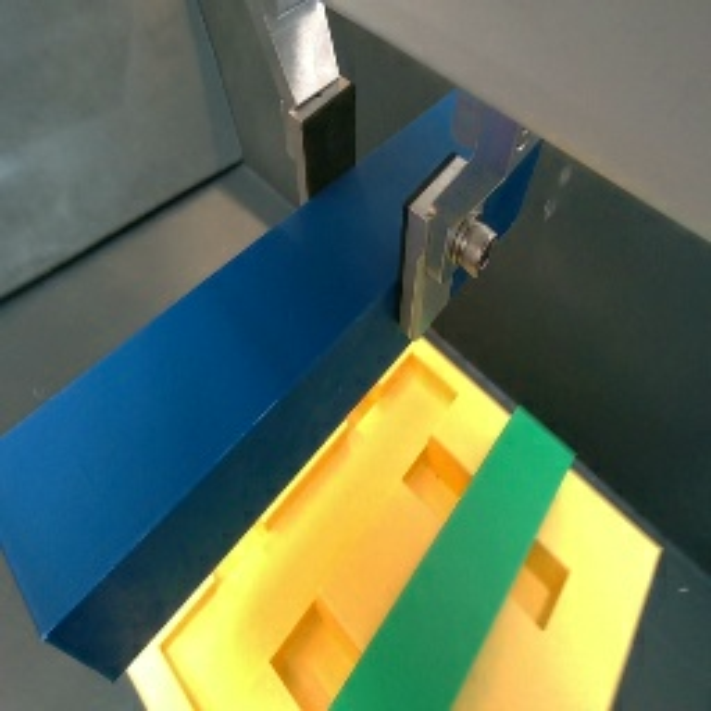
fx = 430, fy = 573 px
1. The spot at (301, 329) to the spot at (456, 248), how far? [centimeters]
4.1 cm
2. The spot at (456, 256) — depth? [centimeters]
10.8 cm
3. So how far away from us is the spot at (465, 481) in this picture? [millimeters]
271 mm
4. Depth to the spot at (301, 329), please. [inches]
4.3 in
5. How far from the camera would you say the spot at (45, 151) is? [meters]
0.387 m
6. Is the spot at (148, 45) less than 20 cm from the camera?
no
